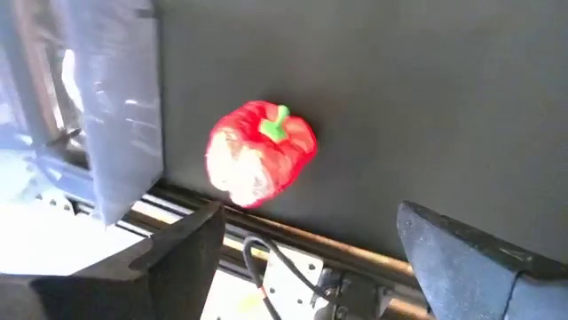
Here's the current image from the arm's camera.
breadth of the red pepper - 6.4 cm
